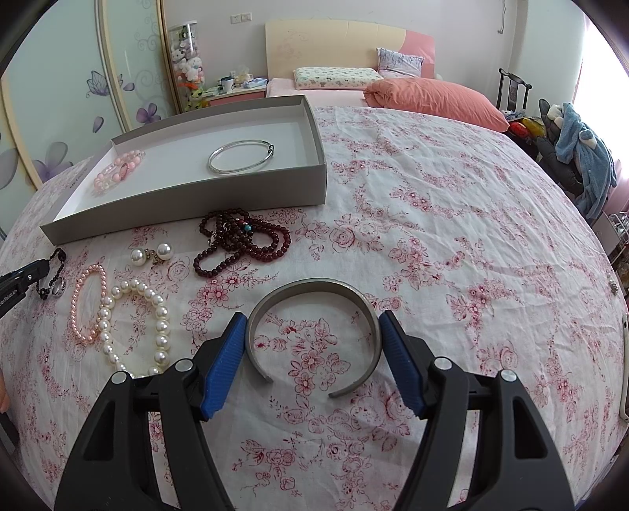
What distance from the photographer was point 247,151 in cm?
23.5

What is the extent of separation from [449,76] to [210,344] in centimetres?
278.8

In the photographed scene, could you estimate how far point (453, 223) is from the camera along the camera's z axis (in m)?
0.170

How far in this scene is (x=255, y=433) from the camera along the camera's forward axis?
87mm

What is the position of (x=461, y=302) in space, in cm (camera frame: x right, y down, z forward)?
(9.0, 2.9, 12.7)

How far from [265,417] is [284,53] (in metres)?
2.196

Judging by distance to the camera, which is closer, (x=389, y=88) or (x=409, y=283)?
(x=409, y=283)

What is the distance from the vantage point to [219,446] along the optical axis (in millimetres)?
81

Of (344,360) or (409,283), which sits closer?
(344,360)

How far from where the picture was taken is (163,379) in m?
0.062

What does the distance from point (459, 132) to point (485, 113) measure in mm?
941

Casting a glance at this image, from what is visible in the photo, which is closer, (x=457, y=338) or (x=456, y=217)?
(x=457, y=338)

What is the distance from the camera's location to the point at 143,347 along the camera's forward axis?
110mm

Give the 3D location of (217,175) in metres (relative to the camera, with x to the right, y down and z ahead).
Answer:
(-0.092, -0.075, 0.209)

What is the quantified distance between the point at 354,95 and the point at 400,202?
148.6cm

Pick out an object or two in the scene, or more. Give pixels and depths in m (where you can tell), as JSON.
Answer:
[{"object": "dark red bead necklace", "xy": [240, 244]}, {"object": "white pearl bracelet", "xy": [157, 315]}, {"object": "pink pearl bracelet", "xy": [85, 307]}, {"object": "grey metal cuff", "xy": [313, 287], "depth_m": 0.134}]

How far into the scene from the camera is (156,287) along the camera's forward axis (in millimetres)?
136

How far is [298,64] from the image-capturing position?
1.540m
